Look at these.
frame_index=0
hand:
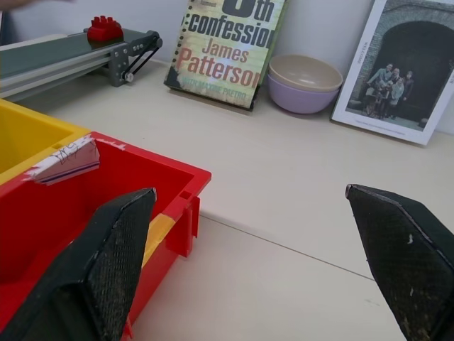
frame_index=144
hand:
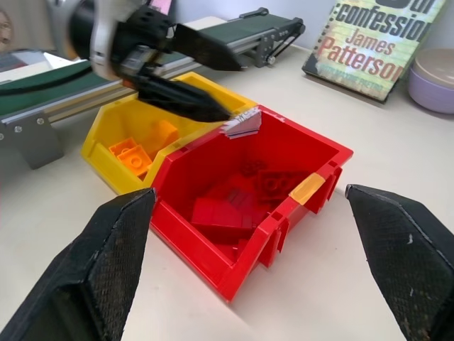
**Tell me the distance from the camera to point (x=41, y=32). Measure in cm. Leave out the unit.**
21

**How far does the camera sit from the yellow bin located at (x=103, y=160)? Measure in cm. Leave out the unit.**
29

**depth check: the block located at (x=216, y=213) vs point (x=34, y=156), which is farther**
point (x=34, y=156)

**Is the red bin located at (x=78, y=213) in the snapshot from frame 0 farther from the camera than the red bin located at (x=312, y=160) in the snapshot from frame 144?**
No

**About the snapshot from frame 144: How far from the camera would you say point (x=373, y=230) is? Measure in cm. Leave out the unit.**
9

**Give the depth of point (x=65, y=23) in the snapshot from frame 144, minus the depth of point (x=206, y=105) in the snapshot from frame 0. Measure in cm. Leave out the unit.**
-31

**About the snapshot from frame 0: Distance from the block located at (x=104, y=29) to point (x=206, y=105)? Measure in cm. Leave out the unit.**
23

